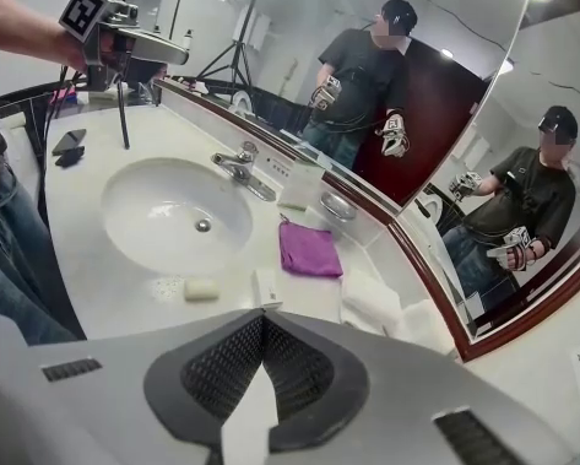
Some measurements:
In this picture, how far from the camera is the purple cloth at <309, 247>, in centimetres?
45.1 cm
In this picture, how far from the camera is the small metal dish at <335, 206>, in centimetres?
48.6 cm
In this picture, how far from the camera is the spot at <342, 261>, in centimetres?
48.4 cm
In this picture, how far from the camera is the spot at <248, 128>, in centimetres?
56.1 cm
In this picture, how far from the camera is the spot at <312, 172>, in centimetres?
48.0 cm
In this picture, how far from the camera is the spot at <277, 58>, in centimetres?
151.8 cm
